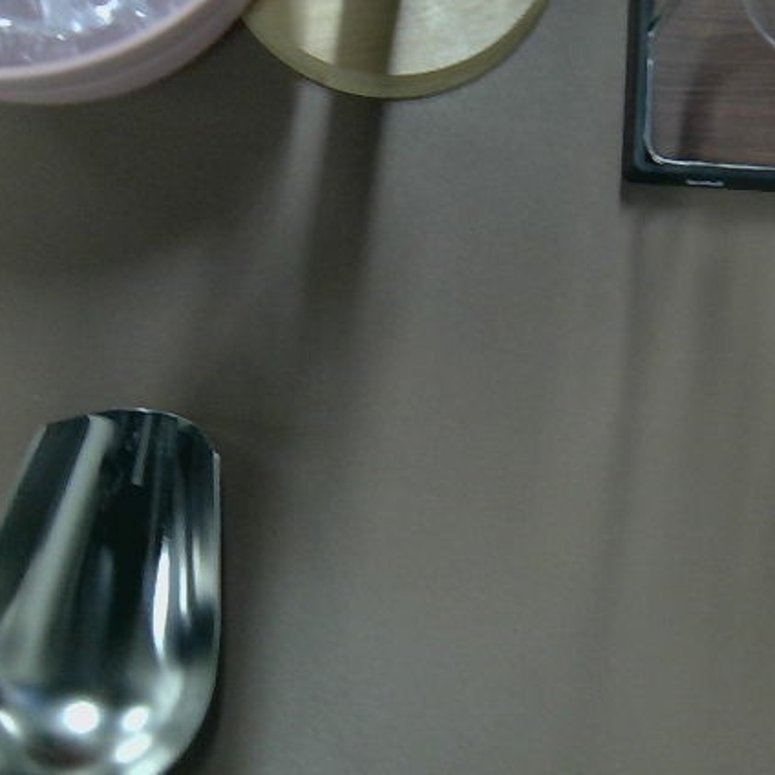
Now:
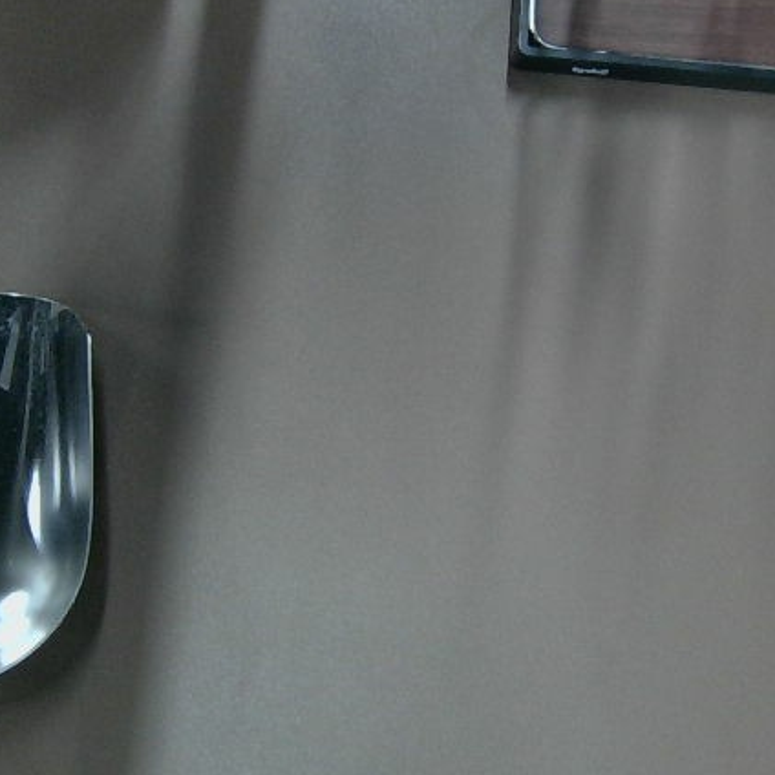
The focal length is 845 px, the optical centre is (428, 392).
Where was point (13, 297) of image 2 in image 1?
[141, 412]
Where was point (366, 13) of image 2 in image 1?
[480, 131]
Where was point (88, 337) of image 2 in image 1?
[213, 450]
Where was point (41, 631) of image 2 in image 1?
[166, 749]
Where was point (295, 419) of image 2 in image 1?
[409, 530]
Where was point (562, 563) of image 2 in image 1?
[680, 680]
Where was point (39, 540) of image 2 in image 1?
[162, 653]
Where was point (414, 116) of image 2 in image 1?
[527, 229]
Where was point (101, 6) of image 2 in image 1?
[228, 131]
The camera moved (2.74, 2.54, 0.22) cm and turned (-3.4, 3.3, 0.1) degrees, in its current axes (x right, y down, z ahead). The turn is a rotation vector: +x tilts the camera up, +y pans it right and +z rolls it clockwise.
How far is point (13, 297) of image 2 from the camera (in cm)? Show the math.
In image 1: (141, 412)
Lens distortion: small
With the camera's turn undone = (141, 412) rotated by (3.4, -3.3, -0.1) degrees = (85, 362)
Shift in x = 85 - 13 = 72 px
Pixels from centre = 85 - 428 = -343 px
Depth = (focal length * move right - pixels from centre * move ahead) / shift = (845 * 2.74 - (-343) * 0.22) / 72 = (2315.3 - (-75.46)) / 72 = 2390.76 / 72 = 33.2 cm
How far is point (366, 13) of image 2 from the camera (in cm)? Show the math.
In image 1: (480, 131)
Lens distortion: small
With the camera's turn undone = (480, 131) rotated by (3.4, -3.3, -0.1) degrees = (431, 75)
Shift in x = 431 - 366 = 65 px
Pixels from centre = 431 - 428 = 3 px
Depth = (focal length * move right - pixels from centre * move ahead) / shift = (845 * 2.74 - 3 * 0.22) / 65 = (2315.3 - 0.66) / 65 = 2314.64 / 65 = 35.6 cm
